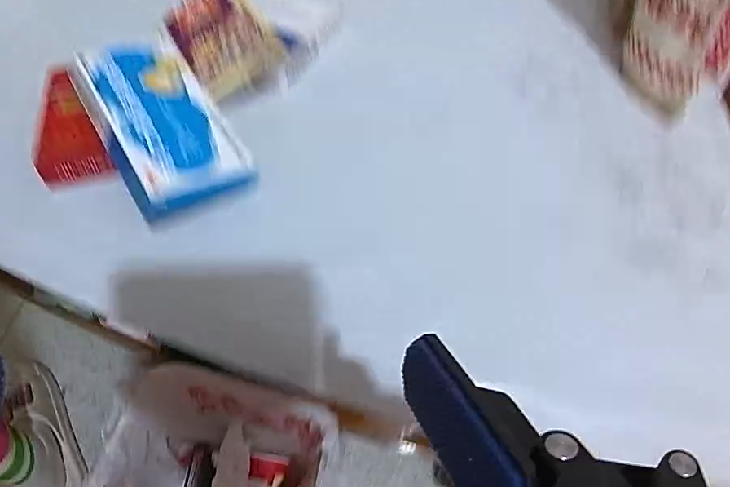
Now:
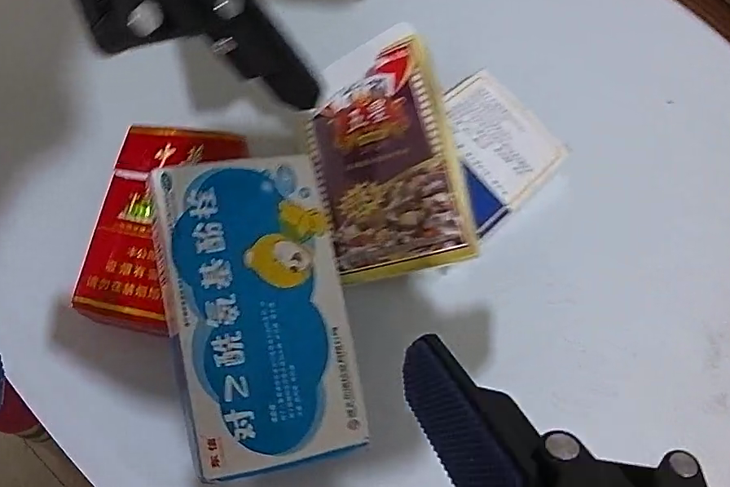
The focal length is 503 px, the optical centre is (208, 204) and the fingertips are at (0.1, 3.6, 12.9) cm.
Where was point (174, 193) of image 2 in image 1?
[89, 62]
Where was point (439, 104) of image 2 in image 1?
out of view
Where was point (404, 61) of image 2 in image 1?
out of view
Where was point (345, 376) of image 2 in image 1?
[226, 135]
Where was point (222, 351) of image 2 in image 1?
[141, 129]
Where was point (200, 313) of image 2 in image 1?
[121, 114]
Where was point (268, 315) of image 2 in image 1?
[165, 108]
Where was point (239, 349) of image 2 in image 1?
[151, 126]
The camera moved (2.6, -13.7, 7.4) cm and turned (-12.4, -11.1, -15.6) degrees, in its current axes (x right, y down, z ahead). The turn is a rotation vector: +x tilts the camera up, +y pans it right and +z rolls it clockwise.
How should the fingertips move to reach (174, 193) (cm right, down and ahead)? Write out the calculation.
Same point in image 1: (89, 62)
Lens distortion: small
With the camera's turn undone = (89, 62) rotated by (12.4, 11.1, 15.6) degrees = (242, -76)
Disparity in y = -76 - 193 = -269 px
Pixels from centre = -76 - 204 = -280 px
Depth = (focal length * move down - pixels from centre * move ahead) / disparity = (503 * (-13.7) - (-280) * 7.4) / (-269) = (-6891.1 - (-2072)) / (-269) = -4819.1 / (-269) = 17.9 cm
Right of the camera = (x - centre x) * depth / focal length = (174 - 208) * 17.9 / 503 = -1.2 cm
Down from the camera = (y - centre y) * depth / focal length = (193 - 204) * 17.9 / 503 = -0.4 cm
From the fingertips = (right, down, depth) - fingertips = (-1.2, -0.4, 17.9) - (0.1, 3.6, 12.9) = (-1.3, -4.0, 5.0) cm
If I closed now, would that point be between the fingertips? no
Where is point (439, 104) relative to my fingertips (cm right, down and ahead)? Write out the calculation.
Same point in image 1: out of view, so can't triangulate
Depth: about 16.8 cm
Right of the camera: about 8.5 cm
Down from the camera: about -3.7 cm
From the fingertips = (right, down, depth) - fingertips = (8.5, -3.7, 16.8) - (0.1, 3.6, 12.9) = (8.4, -7.3, 3.9) cm
If I closed now, would that point be between the fingertips? no
